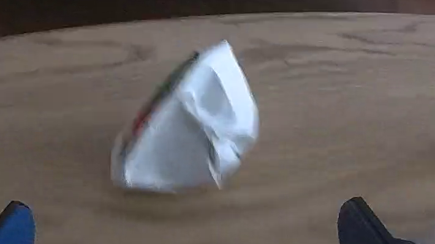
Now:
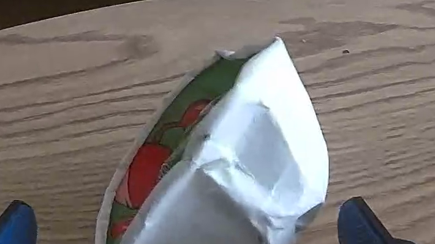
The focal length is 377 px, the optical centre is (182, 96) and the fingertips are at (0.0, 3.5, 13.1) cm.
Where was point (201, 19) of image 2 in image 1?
[188, 41]
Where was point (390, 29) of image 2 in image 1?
[333, 53]
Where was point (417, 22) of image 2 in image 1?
[354, 47]
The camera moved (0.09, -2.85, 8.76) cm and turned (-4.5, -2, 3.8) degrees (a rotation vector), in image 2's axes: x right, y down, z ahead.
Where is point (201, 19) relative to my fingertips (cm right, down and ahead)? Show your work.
Match in image 1: (188, 41)
Lens distortion: too large to triangulate
Depth ≈ 21.6 cm
Right of the camera = (x − centre x) × depth / focal length = (201 − 182) × 21.6 / 377 = 1.1 cm
Down from the camera = (y − centre y) × depth / focal length = (19 − 96) × 21.6 / 377 = -4.4 cm
From the fingertips = (right, down, depth) − fingertips = (1.1, -4.4, 21.6) − (0.0, 3.5, 13.1) = (1.1, -7.9, 8.5) cm
Between the fingers? no
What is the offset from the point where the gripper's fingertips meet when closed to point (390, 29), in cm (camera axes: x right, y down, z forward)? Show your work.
Match in image 1: (333, 53)
Lens distortion: too large to triangulate
Depth ≈ 19.5 cm
Right of the camera ≈ 12.2 cm
Down from the camera ≈ -4.0 cm
From the fingertips = (right, down, depth) − fingertips = (12.2, -4.0, 19.5) − (0.0, 3.5, 13.1) = (12.2, -7.5, 6.4) cm
Between the fingers? no
